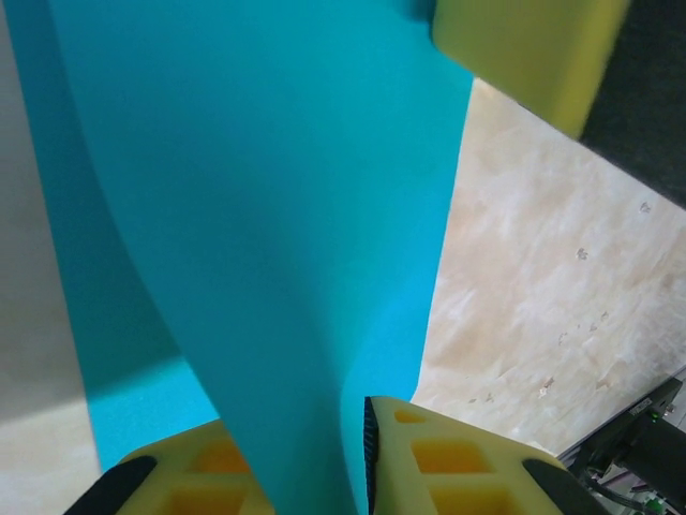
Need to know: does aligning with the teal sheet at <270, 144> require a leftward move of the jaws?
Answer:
Yes.
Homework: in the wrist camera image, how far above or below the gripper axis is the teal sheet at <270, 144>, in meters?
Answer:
0.056 m up.
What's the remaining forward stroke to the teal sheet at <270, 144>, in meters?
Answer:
0.015 m.
